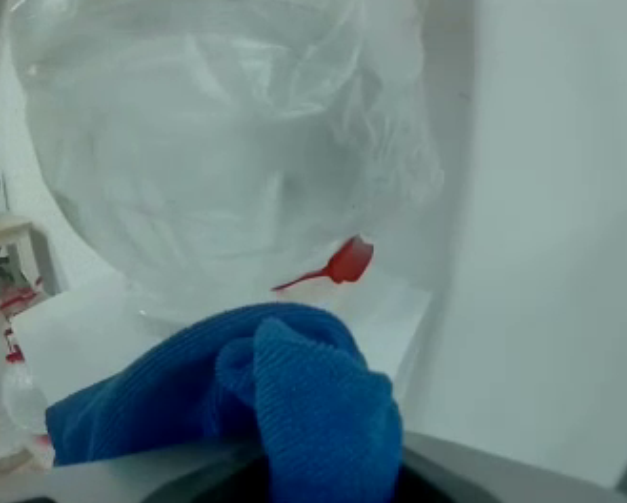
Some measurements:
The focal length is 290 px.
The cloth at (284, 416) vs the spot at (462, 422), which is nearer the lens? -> the cloth at (284, 416)
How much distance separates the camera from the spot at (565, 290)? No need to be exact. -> 19 centimetres
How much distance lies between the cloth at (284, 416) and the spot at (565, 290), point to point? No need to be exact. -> 26 centimetres
